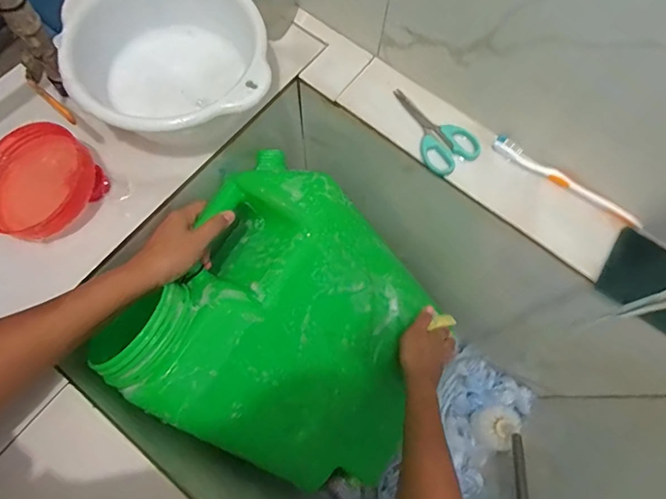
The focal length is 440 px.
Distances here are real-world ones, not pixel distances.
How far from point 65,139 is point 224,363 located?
303 mm

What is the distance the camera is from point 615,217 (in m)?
0.477

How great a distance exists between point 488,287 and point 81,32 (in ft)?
2.031

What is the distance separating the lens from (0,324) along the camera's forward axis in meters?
0.357

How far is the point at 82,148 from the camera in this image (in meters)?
0.450

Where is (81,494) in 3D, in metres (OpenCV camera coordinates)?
(-0.226, 0.220, 0.389)

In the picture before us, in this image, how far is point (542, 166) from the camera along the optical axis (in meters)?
0.501

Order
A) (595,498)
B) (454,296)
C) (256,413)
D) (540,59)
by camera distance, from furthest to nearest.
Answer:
(454,296), (595,498), (256,413), (540,59)

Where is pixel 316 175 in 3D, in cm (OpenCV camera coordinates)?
(-2.0, -8.5, 50.6)

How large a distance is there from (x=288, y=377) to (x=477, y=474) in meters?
0.468

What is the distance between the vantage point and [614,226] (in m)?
0.477

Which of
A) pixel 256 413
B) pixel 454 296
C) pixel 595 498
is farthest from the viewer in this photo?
pixel 454 296

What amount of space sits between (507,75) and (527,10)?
0.072m

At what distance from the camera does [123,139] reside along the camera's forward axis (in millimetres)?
490

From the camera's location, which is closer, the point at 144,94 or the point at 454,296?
the point at 144,94

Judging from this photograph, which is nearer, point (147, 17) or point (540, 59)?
point (540, 59)

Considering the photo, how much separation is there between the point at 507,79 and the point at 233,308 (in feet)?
1.196

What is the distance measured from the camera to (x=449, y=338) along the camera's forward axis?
64.8 centimetres

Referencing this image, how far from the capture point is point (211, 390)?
434 millimetres

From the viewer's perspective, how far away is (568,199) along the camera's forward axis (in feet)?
1.609

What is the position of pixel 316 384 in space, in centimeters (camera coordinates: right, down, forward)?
(-2.0, 15.6, 50.5)

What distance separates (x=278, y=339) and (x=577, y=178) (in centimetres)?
36.9
